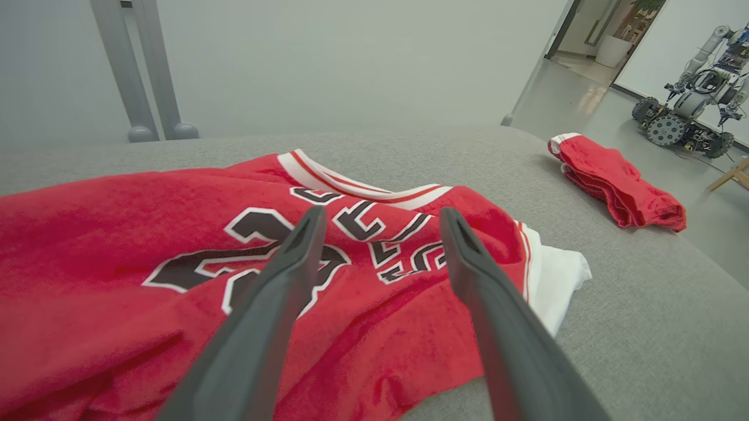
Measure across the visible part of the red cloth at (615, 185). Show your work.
True size ≈ 17.7 cm
Edges: (556, 136), (664, 226)
Size in pixels = √((664 − 556)² + (226 − 136)²) = 141 px
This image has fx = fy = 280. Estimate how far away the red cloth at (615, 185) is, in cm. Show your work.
Depth = focal length × true size / size in pixels = 280 × 17.7 / 141 = 35.1 cm
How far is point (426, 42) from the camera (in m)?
0.658
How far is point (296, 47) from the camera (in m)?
0.544
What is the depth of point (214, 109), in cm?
55.2
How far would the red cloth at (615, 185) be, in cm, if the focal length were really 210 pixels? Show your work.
Depth = focal length × true size / size in pixels = 210 × 17.7 / 141 = 26.4 cm
